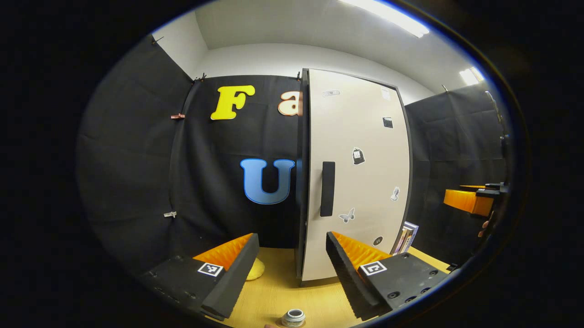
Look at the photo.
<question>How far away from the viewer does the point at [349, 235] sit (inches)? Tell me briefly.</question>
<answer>In this image, the depth of the point at [349, 235] is roughly 15.0 inches.</answer>
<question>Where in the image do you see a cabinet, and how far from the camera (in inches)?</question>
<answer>[302, 182], 15.8 inches</answer>
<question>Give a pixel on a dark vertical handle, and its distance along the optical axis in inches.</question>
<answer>[327, 188], 14.2 inches</answer>
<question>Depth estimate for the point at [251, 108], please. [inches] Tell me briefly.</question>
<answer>The range from the camera to the point at [251, 108] is 35.0 inches.</answer>
